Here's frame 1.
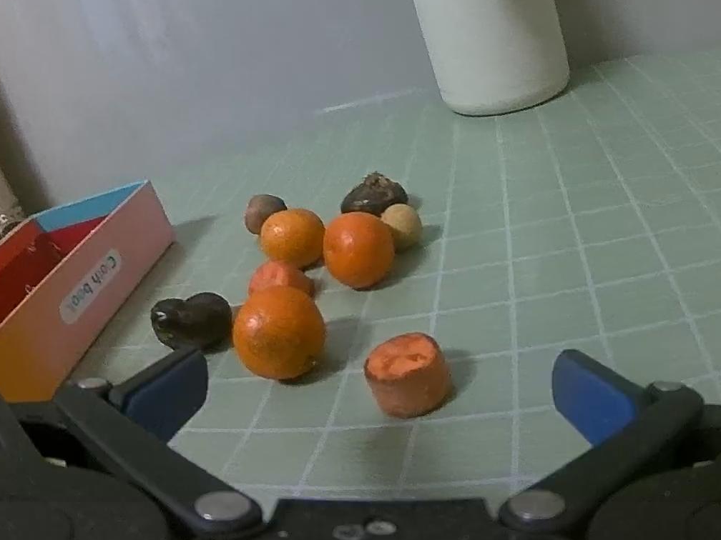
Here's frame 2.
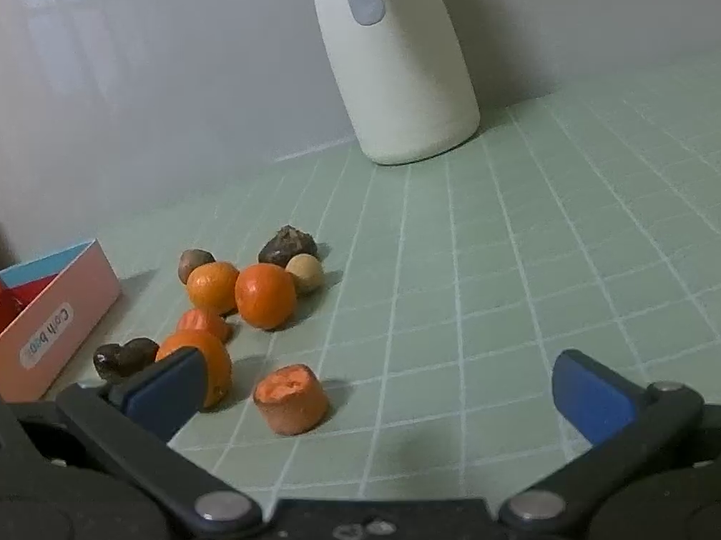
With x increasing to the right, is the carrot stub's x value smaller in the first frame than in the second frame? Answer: No
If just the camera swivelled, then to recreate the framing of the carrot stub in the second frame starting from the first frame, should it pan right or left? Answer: Right
